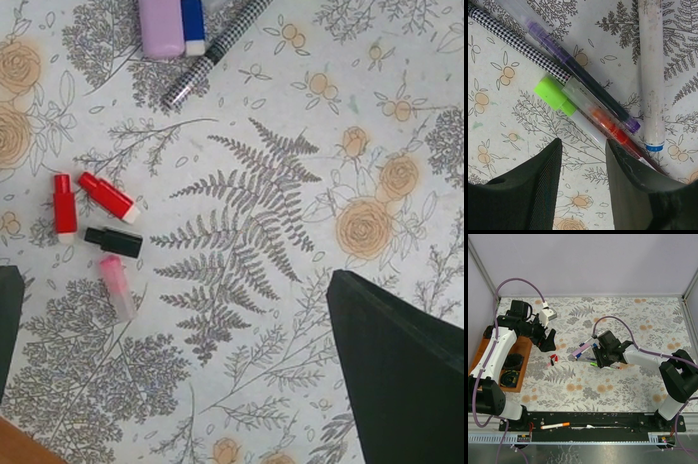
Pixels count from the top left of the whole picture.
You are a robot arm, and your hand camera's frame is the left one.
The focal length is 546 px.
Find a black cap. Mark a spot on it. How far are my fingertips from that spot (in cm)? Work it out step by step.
Where the fingertips would meet: at (176, 277), depth ≈ 14.9 cm
Black cap: at (114, 240), depth ≈ 31.9 cm
Forward = object depth - fingertip depth = 31.9 - 14.9 = 17.0 cm
Right of the fingertips ≈ -3.9 cm
Down from the fingertips ≈ 0.0 cm
Distance = sqrt(forward^2 + right^2 + down^2) = sqrt(17.0^2 + (-3.9)^2 + 0.0^2) = 17.4 cm
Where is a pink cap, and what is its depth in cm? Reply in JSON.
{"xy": [115, 283], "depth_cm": 32.4}
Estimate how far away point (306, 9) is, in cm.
33.5
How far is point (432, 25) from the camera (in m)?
0.350
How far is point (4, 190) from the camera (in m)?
0.317
